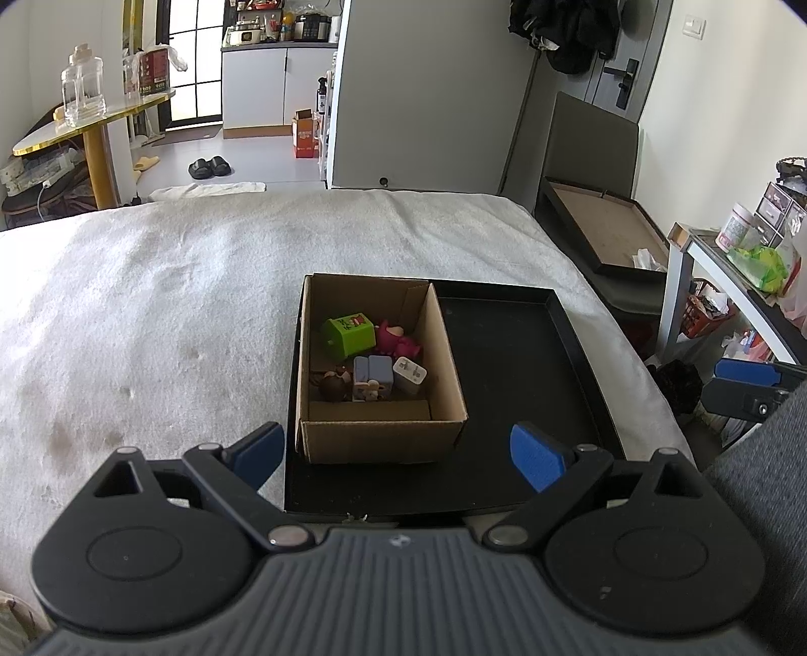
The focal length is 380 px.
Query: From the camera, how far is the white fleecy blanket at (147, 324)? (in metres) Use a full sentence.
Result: The white fleecy blanket at (147, 324) lies at roughly 0.438 metres from the camera.
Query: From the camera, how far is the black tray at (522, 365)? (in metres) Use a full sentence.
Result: The black tray at (522, 365) lies at roughly 0.483 metres from the camera.
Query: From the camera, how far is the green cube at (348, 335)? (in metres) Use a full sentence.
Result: The green cube at (348, 335) lies at roughly 0.403 metres from the camera.
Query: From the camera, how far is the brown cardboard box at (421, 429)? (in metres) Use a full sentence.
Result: The brown cardboard box at (421, 429) lies at roughly 0.307 metres from the camera.
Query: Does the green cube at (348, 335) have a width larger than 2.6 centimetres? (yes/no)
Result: Yes.
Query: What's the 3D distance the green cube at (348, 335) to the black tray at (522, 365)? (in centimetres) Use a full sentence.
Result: The distance separating the green cube at (348, 335) and the black tray at (522, 365) is roughly 23.9 centimetres.
